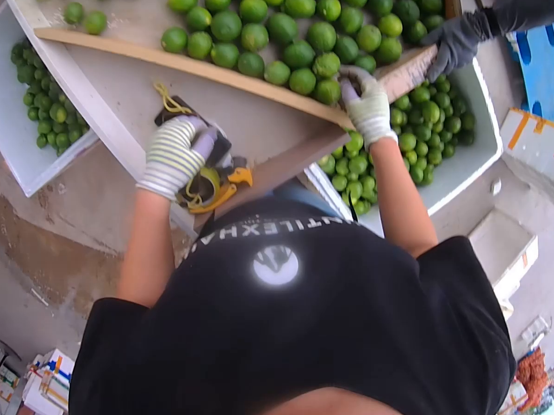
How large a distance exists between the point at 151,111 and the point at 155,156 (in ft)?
0.704

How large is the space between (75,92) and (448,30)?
754mm

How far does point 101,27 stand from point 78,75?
11.8cm

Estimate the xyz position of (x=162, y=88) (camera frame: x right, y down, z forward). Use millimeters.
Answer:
(-224, -229, 489)

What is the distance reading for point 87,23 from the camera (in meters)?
0.365

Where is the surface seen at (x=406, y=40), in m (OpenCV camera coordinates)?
(0.287, -0.349, 0.490)

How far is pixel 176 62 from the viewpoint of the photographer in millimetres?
432

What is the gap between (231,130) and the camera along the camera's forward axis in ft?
1.880

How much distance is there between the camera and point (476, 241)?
65.02 inches

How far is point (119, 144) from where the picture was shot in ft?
1.601

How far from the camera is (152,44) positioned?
42.7 centimetres

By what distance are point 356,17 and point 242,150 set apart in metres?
0.364

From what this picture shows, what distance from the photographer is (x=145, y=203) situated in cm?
37.0

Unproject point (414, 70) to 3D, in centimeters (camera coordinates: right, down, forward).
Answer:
(27.6, -26.0, 46.6)

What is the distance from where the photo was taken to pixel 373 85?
39.9cm

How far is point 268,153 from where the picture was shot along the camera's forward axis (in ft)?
2.001
